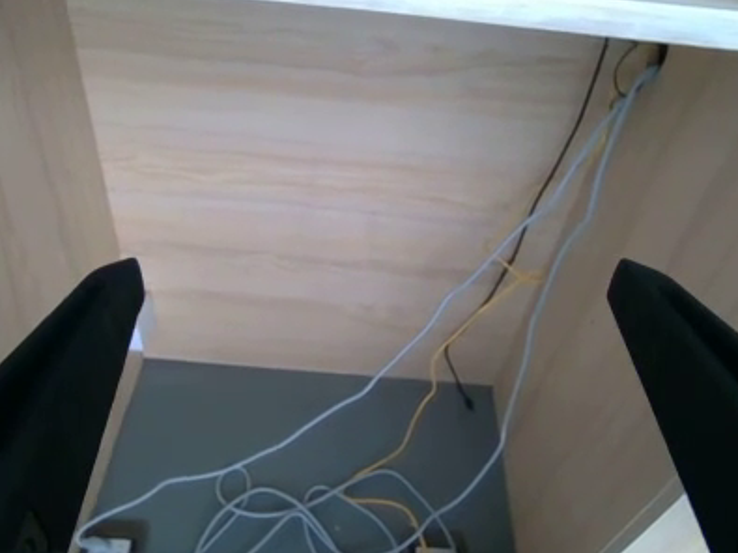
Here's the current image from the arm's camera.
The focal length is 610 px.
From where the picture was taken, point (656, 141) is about 760 mm away.
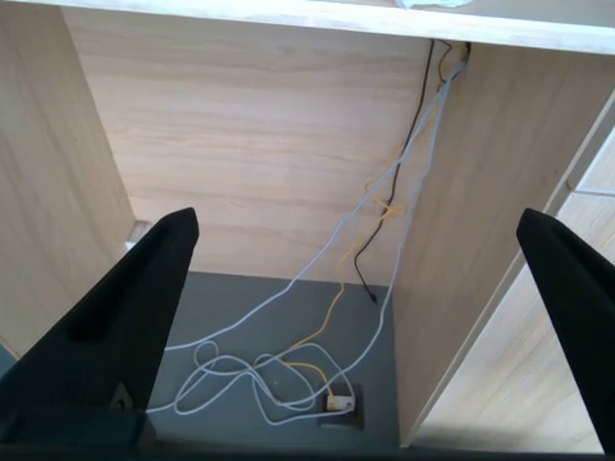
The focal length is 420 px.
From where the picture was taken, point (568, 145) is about 406 mm away.
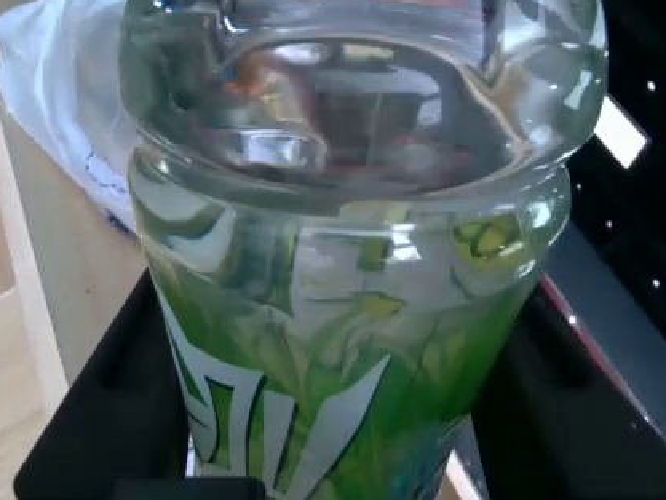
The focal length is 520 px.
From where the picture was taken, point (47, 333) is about 324 mm away.
